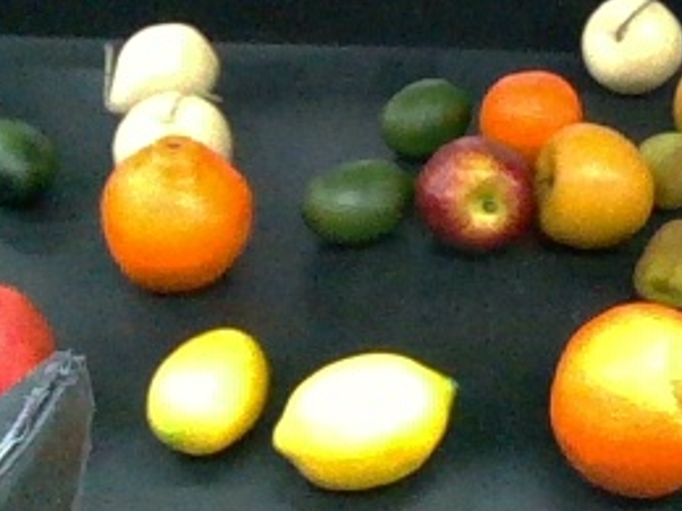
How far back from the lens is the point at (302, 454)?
541 millimetres

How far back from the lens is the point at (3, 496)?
86 millimetres

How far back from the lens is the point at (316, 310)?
688 millimetres

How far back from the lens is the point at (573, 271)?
708 millimetres

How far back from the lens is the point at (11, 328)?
590 millimetres

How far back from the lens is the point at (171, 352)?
660 millimetres

